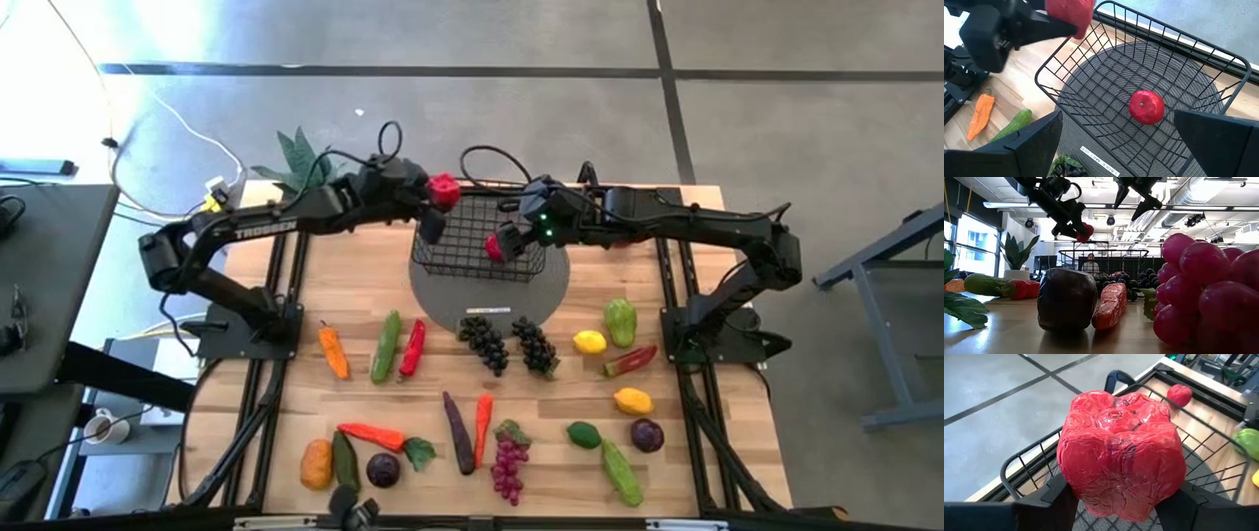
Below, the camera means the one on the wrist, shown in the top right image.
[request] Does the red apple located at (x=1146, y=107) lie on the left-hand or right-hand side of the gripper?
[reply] Right
